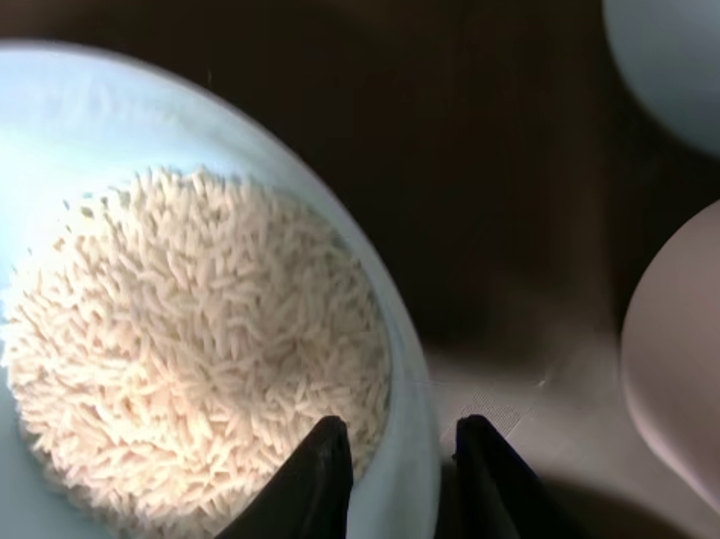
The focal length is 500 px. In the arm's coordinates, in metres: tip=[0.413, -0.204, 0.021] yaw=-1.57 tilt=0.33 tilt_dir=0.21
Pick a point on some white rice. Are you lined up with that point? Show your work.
White rice: pixel (204, 318)
Spot straight below the gripper: (403, 405)
Error right in the picture: about -0.045 m
Error up in the picture: about 0.019 m
Picture right, in the arm's axes = (cos(yaw), sin(yaw)) = (cos(-1.57), sin(-1.57)) = (0.001, -1.000)
Picture up, in the arm's axes = (-sin(yaw), cos(yaw)) = (1.000, 0.001)
Move = error right * picture right + error up * picture up = -0.045 * (0.001, -1.000) + 0.019 * (1.000, 0.001) = (0.019, 0.045) m
New position = tip + move = (0.413, -0.204) + (0.019, 0.045) = (0.432, -0.159) m
Distance to move = sqrt(0.019^2 + 0.045^2) = 0.049 m
Lined up (within 0.02 m)? 0.049 >= 0.02, so no
